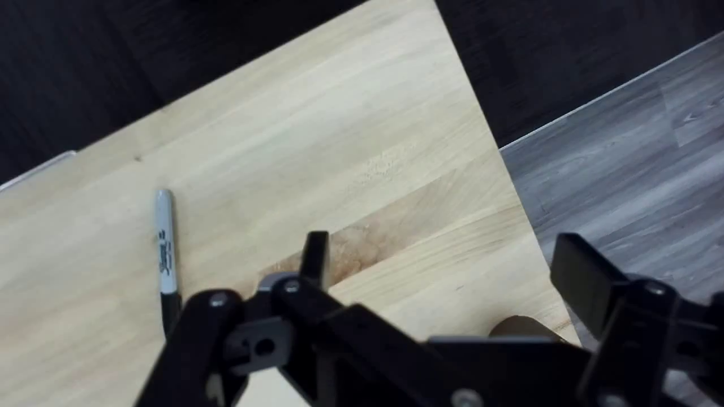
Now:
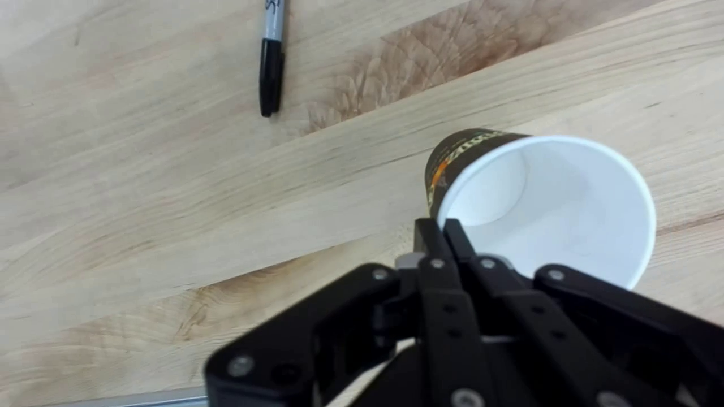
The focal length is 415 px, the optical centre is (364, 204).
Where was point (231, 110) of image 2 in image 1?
[141, 343]
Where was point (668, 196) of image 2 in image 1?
hidden
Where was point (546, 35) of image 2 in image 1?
[378, 255]
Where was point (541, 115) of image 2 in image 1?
[387, 306]
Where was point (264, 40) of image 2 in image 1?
[162, 293]
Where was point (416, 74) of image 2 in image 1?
hidden
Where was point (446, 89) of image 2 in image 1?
hidden
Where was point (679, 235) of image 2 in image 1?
hidden
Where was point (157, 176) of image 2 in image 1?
[78, 406]
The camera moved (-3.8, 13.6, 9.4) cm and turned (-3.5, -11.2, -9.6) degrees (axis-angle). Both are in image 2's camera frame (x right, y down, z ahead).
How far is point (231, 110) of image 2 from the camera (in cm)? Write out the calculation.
Same point in image 1: (141, 343)
Lens distortion: small
With the camera's turn undone = (141, 343) rotated by (3.5, 11.2, 9.6) degrees = (223, 277)
Disparity in y = 277 - 110 = 167 px
Pixels from centre = 277 - 204 = 73 px
Depth = (focal length * move down - pixels from centre * move ahead) / disparity = (415 * 13.6 - 73 * 9.4) / 167 = (5644 - 686.2) / 167 = 4957.8 / 167 = 29.7 cm
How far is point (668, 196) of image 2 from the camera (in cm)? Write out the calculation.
Same point in image 1: hidden, so can't triangulate
Depth ~ 27.7 cm
